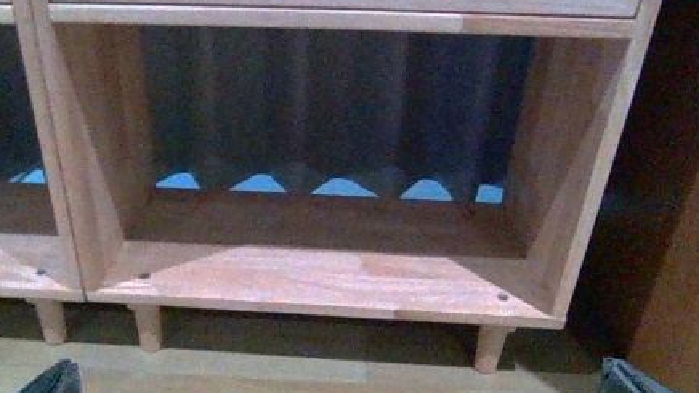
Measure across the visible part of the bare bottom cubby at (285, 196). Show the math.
Real size ≈ 59.0 cm
Edges: (69, 190), (596, 205)
Size in the image = sqrt((596 - 69)^2 + (205 - 190)^2) = 527 px
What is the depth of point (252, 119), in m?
1.002
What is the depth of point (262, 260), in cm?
88.5
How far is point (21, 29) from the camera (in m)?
0.620
